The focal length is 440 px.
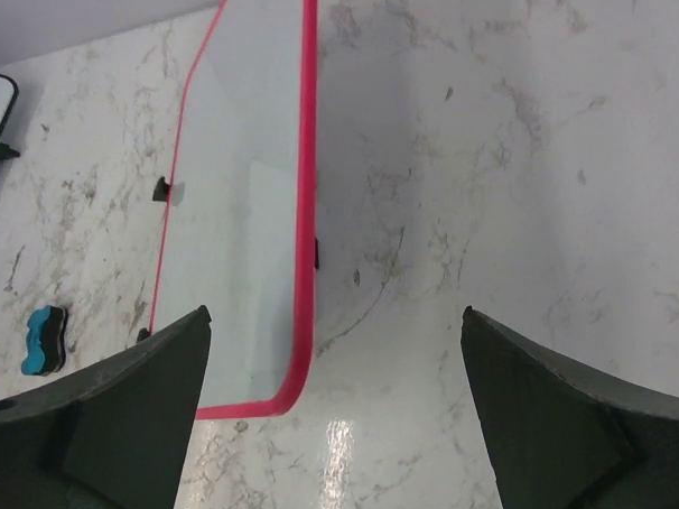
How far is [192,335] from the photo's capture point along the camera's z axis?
0.423 feet

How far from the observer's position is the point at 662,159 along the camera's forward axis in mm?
286

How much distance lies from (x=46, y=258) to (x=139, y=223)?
0.154 metres

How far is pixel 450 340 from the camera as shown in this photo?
304 mm

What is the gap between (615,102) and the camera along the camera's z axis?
31.2cm

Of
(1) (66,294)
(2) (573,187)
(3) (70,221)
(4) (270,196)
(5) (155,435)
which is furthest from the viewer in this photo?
(3) (70,221)

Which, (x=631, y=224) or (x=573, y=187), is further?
(x=573, y=187)

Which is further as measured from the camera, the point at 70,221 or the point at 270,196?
the point at 70,221

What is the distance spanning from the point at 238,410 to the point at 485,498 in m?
0.181

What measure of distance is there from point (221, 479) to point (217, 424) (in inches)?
1.64

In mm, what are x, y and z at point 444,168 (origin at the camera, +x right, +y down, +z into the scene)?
(84, -69, 352)

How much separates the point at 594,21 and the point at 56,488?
426mm

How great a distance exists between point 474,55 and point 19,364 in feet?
1.887

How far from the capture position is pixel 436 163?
0.356 m

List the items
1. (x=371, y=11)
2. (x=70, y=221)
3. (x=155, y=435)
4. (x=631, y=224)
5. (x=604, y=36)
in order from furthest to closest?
(x=70, y=221) → (x=371, y=11) → (x=604, y=36) → (x=631, y=224) → (x=155, y=435)

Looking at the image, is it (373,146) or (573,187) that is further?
(373,146)

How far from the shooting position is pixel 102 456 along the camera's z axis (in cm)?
8.1

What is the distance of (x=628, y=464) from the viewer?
2.48 inches

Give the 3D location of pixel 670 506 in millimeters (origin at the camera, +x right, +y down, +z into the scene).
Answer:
(45, 34, 59)

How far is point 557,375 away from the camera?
0.292 feet

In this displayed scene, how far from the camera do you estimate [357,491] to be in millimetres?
295

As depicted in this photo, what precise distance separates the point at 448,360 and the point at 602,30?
0.914 feet

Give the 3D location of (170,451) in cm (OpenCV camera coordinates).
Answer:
(-4.4, 5.1, 11.3)
